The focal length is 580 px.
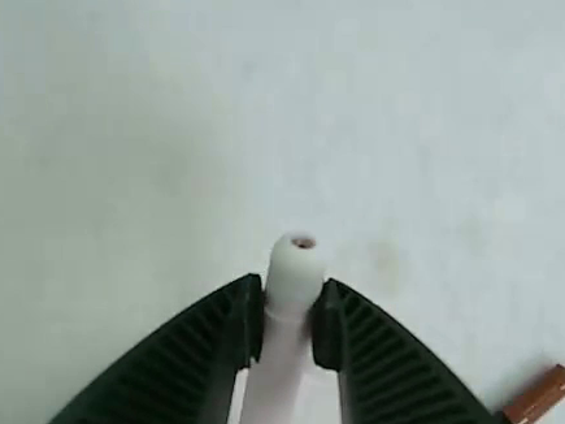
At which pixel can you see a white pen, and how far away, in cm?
(292, 268), 13.1 cm

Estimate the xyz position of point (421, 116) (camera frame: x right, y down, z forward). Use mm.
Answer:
(48, -33, 199)

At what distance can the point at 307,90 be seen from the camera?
203 mm

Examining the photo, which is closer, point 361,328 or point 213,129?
point 361,328

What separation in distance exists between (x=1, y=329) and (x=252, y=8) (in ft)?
0.484

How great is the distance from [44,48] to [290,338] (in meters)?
0.146

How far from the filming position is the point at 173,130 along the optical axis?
210 millimetres

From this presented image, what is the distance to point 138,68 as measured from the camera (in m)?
0.210

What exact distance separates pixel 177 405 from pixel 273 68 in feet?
0.452

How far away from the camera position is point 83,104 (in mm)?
214

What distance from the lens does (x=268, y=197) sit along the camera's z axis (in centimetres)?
20.7

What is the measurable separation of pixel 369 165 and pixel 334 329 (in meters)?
0.093

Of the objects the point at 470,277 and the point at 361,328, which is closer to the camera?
the point at 361,328

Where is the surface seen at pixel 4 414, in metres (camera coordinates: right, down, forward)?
(-0.101, 0.074, 0.221)

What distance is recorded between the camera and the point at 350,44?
0.200 metres

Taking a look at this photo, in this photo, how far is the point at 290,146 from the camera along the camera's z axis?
0.672ft

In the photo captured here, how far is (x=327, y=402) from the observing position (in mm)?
205

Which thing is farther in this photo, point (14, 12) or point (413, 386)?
point (14, 12)

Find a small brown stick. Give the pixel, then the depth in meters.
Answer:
[540, 397], 0.192 meters
